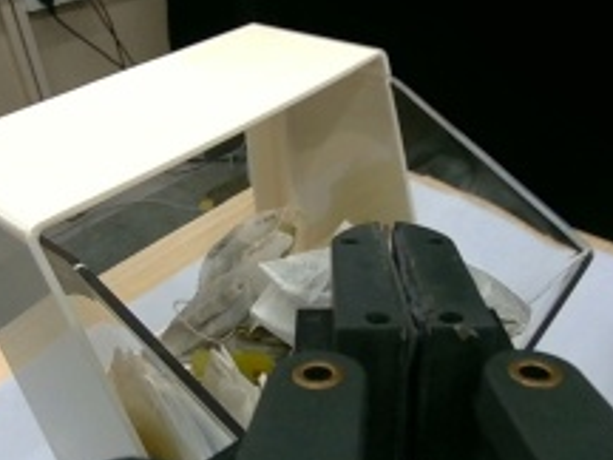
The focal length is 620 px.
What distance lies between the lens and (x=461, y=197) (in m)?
0.218

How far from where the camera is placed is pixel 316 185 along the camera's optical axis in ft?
0.875

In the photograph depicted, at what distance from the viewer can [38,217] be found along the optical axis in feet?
0.458

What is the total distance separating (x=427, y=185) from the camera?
8.91 inches

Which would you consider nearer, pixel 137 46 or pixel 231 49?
pixel 231 49

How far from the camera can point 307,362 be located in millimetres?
74

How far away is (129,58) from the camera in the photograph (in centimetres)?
170.4

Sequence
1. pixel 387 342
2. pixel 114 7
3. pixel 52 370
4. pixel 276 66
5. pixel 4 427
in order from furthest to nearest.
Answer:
pixel 114 7 > pixel 4 427 > pixel 276 66 > pixel 52 370 > pixel 387 342

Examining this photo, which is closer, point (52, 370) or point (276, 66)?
point (52, 370)

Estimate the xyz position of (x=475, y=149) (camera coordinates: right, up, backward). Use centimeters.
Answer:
(5.7, 2.7, -20.7)

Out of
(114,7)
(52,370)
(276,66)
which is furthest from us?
(114,7)

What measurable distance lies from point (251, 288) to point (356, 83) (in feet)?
0.285

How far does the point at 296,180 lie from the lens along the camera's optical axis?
275mm

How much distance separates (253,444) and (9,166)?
12.9cm

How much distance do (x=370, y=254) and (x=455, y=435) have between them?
3.7 cm

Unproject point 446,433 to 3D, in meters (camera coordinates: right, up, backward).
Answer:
(0.019, -0.027, -0.082)

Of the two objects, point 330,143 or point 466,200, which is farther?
point 330,143

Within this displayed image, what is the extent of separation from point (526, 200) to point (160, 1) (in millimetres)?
1693

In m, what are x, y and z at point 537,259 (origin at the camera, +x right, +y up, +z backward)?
(0.078, -0.010, -0.204)

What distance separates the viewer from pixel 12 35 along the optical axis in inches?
58.15

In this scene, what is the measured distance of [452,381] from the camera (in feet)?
0.263

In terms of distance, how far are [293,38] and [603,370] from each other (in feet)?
1.038

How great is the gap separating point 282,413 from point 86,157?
0.382ft
